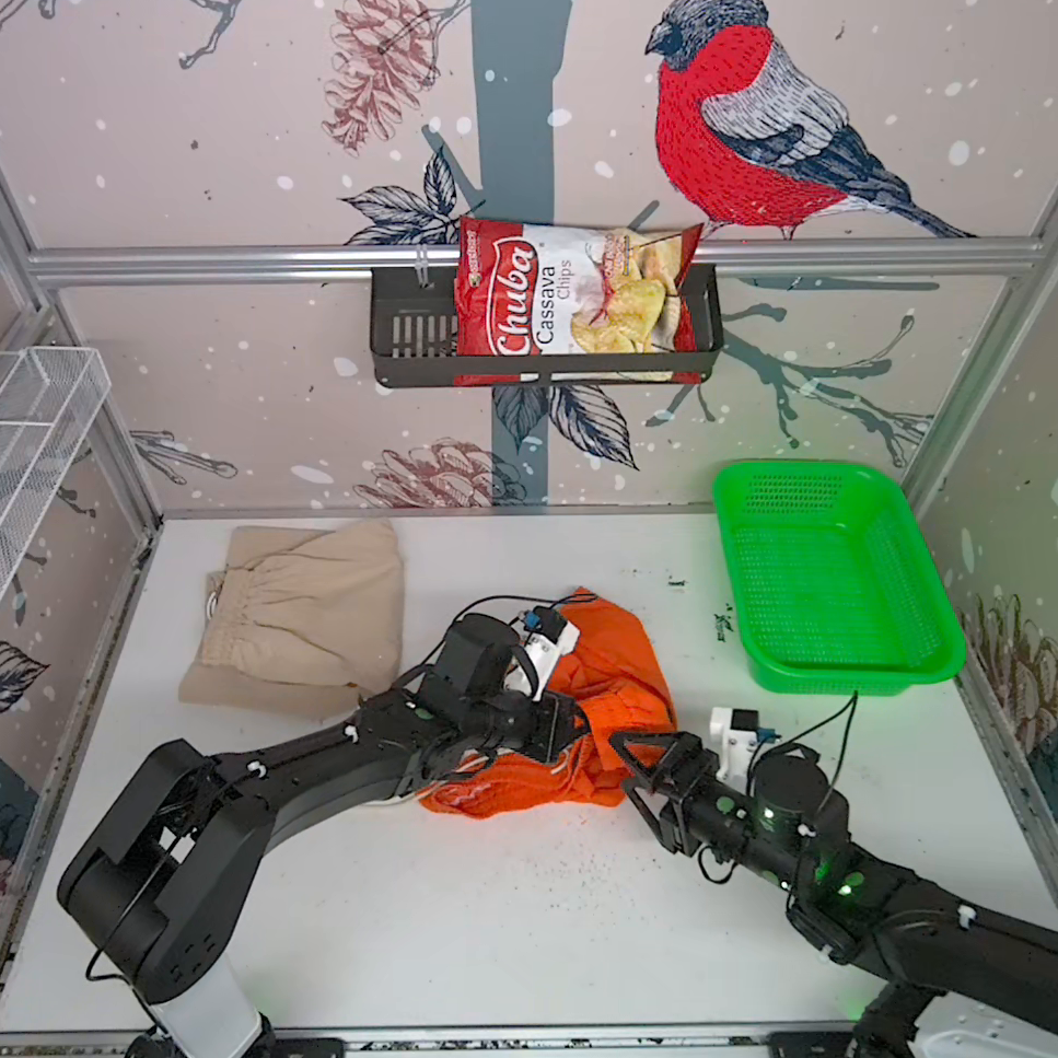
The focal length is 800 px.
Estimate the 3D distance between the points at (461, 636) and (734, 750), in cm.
30.3
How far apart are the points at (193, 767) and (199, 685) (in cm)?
56.4
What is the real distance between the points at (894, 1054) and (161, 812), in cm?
60.5
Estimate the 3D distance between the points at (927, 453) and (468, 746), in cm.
88.1
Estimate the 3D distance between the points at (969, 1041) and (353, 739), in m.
0.517
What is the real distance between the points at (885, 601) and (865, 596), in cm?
3.9
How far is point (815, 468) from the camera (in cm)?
119.9
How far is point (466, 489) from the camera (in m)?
1.249
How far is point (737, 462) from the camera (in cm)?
120.6
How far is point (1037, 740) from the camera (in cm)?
98.9
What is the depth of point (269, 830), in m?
0.471
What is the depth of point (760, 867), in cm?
68.7
